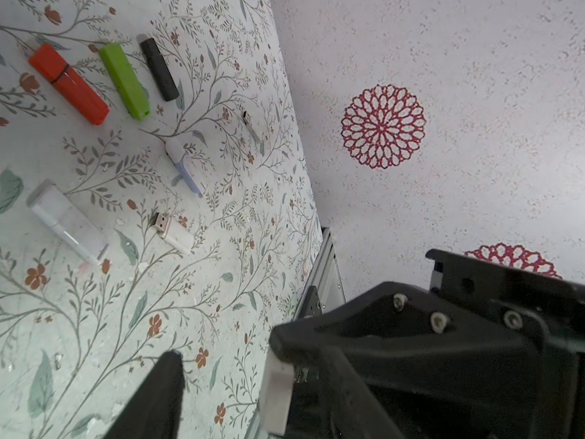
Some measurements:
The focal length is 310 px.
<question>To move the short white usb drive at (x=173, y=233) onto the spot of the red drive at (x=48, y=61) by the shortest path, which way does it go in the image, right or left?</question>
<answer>Left</answer>
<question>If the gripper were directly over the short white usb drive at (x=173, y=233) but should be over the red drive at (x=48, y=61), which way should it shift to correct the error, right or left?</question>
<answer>Left</answer>
